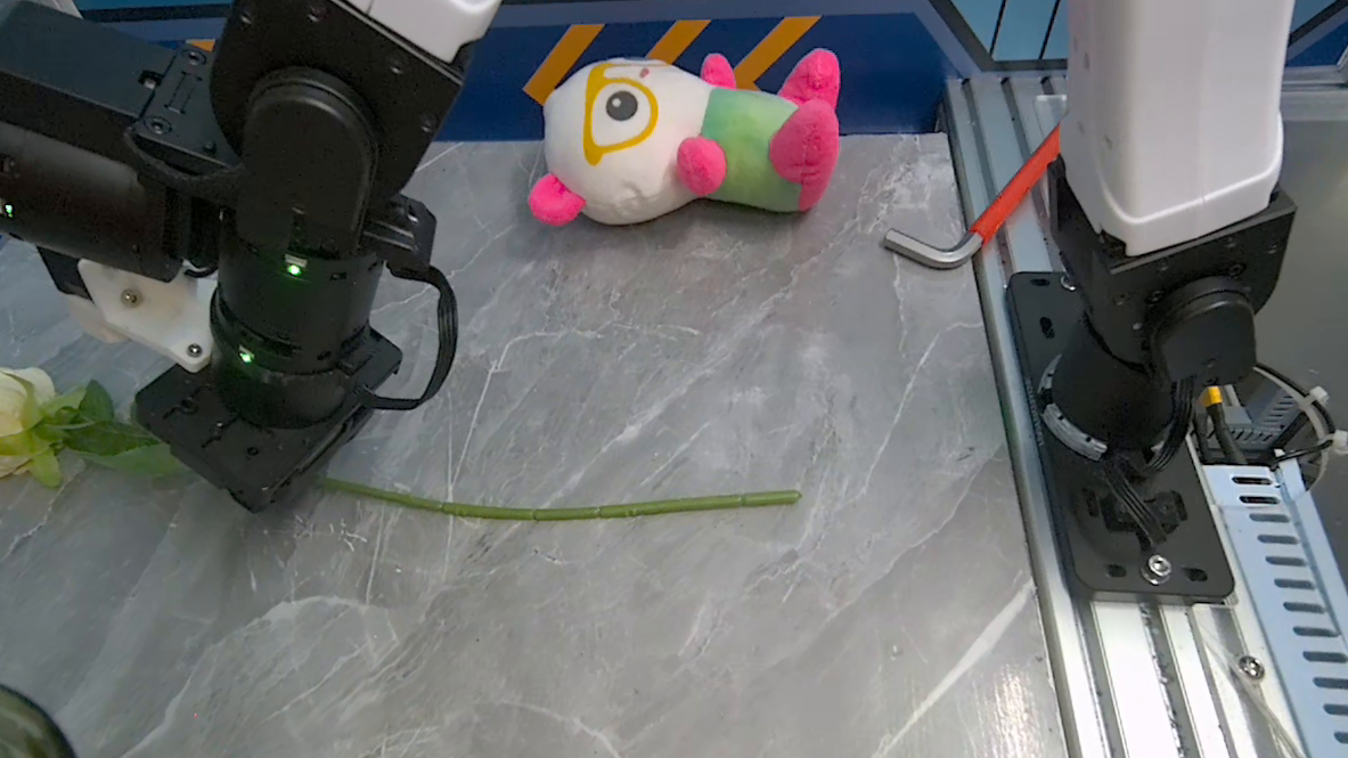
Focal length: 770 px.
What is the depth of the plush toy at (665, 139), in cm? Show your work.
Physical size: about 18.2 cm
Edges: (544, 146), (838, 131)
Size in pixels = sqrt((838 - 544)^2 + (146 - 131)^2) = 294 px
Distance from the camera = focal length * physical size / size in pixels = 770 * 18.2 / 294 = 47.7 cm
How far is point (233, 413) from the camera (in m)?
0.336
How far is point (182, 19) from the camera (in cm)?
62.8
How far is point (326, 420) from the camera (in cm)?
35.4
